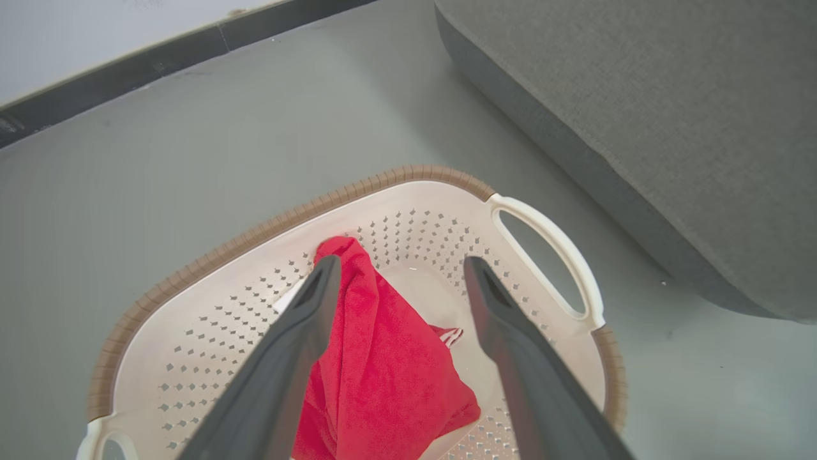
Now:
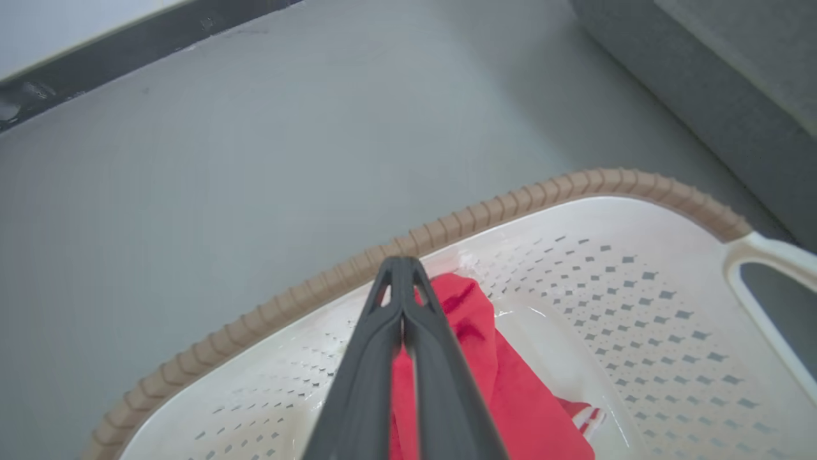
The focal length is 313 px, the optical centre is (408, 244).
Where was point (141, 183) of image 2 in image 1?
[107, 200]
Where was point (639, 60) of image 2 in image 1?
[489, 92]
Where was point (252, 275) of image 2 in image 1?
hidden
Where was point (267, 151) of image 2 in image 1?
[217, 169]
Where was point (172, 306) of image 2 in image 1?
[140, 297]
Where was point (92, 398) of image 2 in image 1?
[71, 378]
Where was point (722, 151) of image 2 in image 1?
[546, 152]
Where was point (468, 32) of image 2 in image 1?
[380, 71]
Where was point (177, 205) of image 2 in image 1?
[140, 216]
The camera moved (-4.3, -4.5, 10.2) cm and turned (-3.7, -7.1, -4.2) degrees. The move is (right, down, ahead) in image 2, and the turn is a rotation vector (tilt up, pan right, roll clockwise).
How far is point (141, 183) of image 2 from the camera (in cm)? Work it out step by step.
Same point in image 1: (107, 200)
Lens distortion: too large to triangulate
Depth ≈ 35.5 cm
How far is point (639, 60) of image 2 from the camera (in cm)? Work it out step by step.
Same point in image 1: (489, 92)
Lens distortion: too large to triangulate
Depth ≈ 28.1 cm
